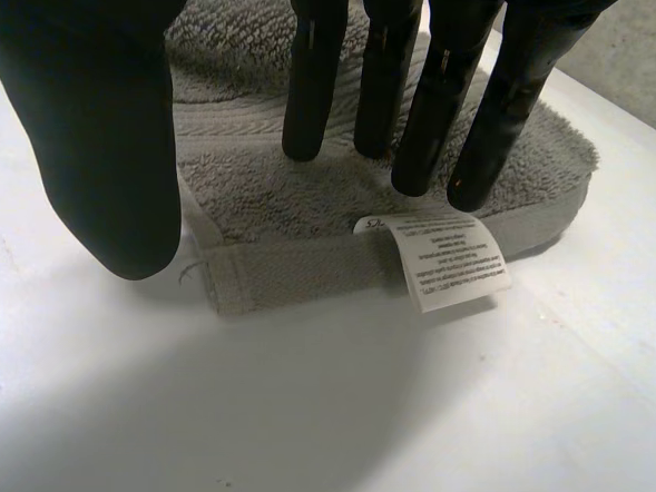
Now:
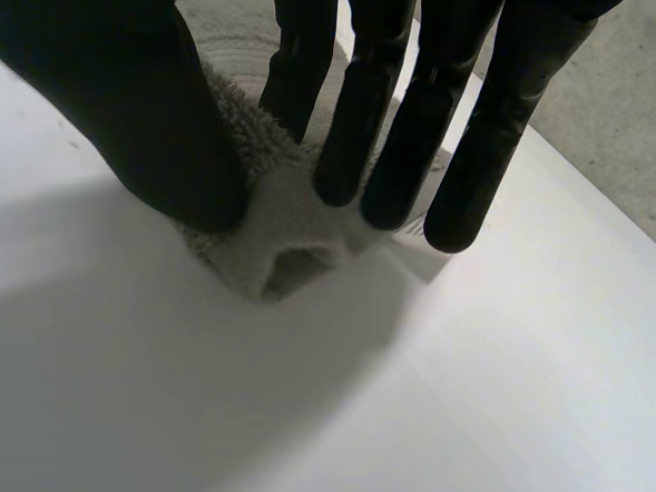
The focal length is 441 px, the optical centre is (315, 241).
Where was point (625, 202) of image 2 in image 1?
out of view
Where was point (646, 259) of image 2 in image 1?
out of view
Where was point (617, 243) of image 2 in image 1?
out of view
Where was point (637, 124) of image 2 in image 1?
out of view
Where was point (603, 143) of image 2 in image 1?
out of view
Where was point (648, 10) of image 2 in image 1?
out of view
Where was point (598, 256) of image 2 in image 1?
out of view
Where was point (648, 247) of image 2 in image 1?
out of view
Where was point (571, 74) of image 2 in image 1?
out of view
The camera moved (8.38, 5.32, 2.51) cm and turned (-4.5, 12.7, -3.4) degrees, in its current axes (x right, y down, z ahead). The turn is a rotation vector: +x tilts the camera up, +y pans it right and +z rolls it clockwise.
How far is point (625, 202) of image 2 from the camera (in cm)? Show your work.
Same point in image 1: out of view, so can't triangulate
Depth by eye ≈ 54.8 cm
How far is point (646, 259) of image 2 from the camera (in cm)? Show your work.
Same point in image 1: out of view, so can't triangulate
Depth by eye ≈ 49.0 cm
